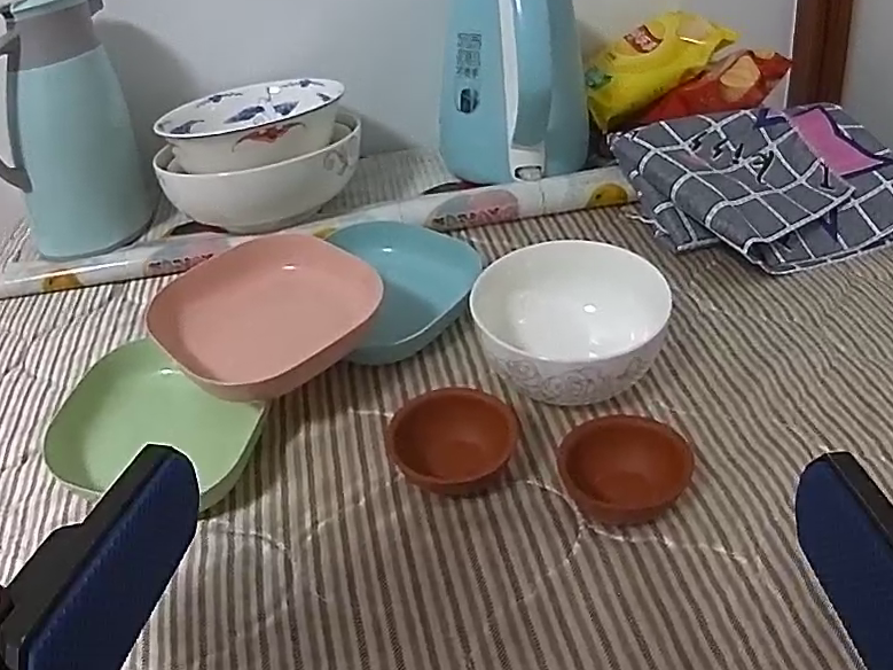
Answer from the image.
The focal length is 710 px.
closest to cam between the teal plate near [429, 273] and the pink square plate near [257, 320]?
the pink square plate
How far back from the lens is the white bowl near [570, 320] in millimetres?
approximately 468 millimeters
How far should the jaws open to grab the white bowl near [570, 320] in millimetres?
approximately 118 millimeters
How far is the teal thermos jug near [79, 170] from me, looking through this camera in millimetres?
approximately 547 millimeters
